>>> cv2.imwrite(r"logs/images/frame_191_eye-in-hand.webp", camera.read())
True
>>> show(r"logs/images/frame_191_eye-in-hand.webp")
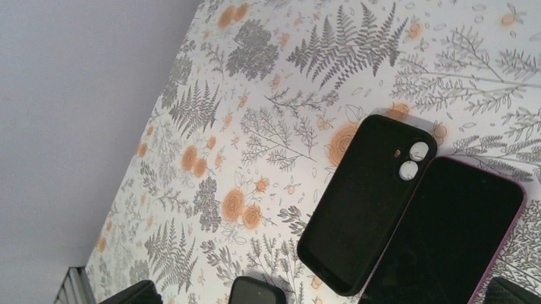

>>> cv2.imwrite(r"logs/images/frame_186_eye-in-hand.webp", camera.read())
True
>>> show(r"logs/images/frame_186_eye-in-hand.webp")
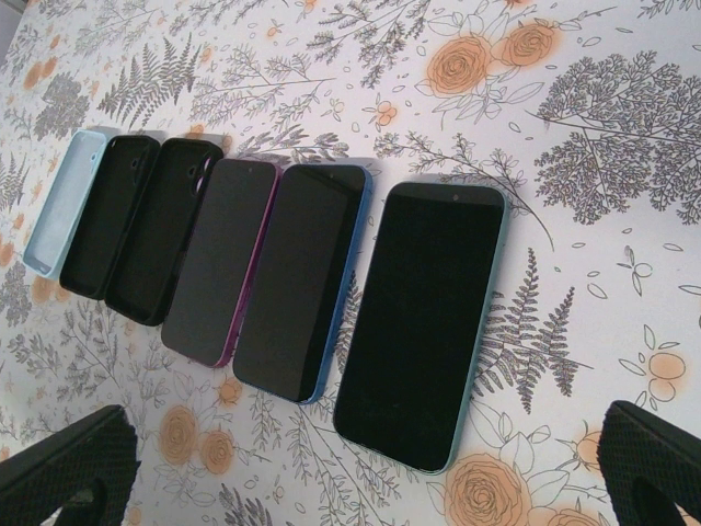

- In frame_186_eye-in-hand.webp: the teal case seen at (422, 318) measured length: 5.7 inches.
